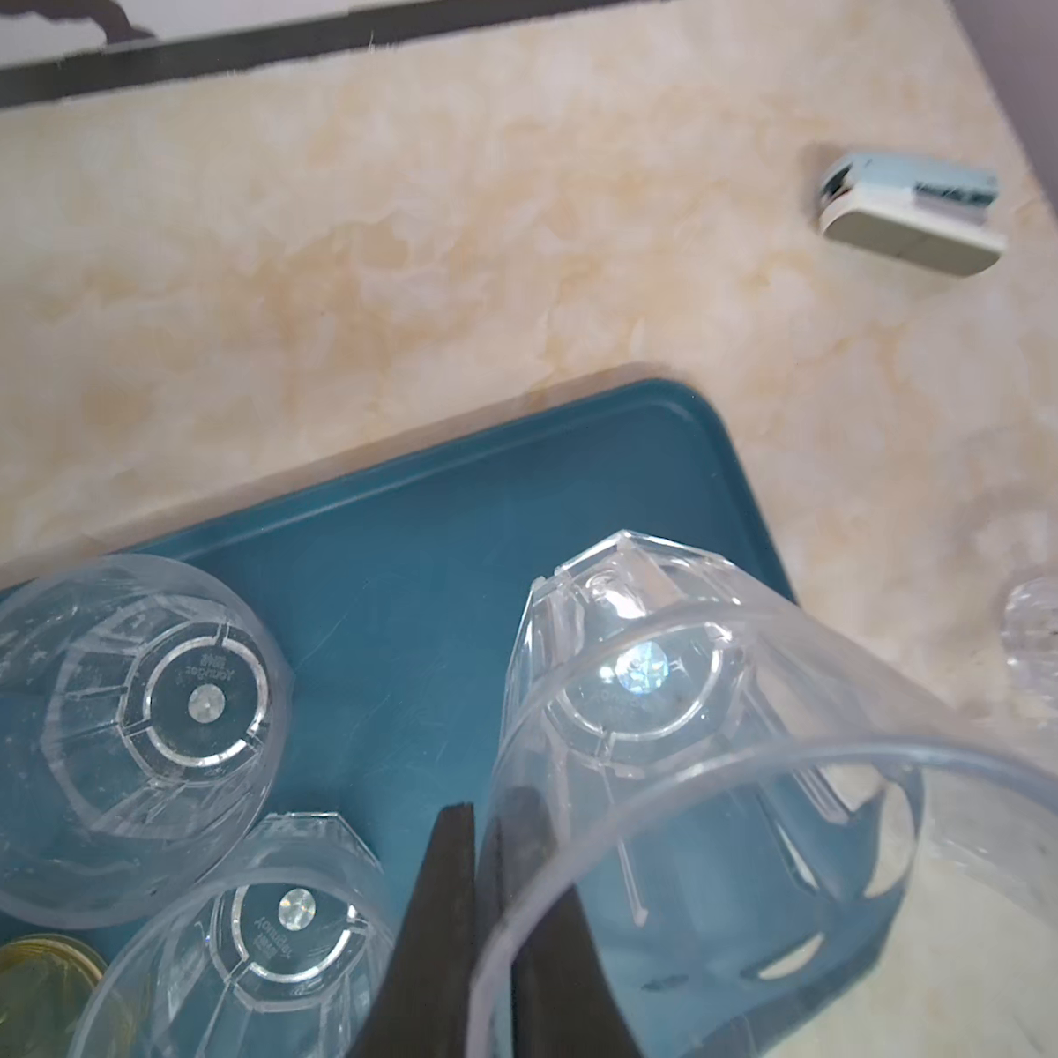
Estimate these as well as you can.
**Question:** Measure longest side of the white stapler.
a) 19.5 cm
b) 9.6 cm
**Answer:** b

**Question:** distance camera the white stapler
a) 32.4 cm
b) 98.3 cm
c) 56.4 cm
d) 171.3 cm
**Answer:** a

